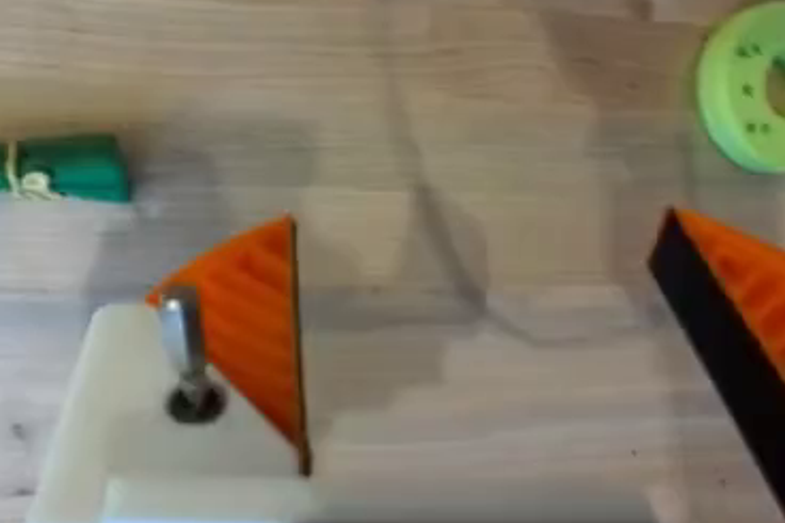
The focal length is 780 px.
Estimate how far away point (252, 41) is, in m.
0.356
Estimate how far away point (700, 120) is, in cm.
41.2
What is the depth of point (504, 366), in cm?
38.8
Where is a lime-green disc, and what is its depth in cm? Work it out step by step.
Pixel: (779, 33)
Endpoints: (778, 3), (778, 171)
Size in the image = 171 - 3 = 168 px
Actual size ~ 8.7 cm
Depth = focal length * actual size / size in the image = 780 * 8.7 / 168 = 40.4 cm
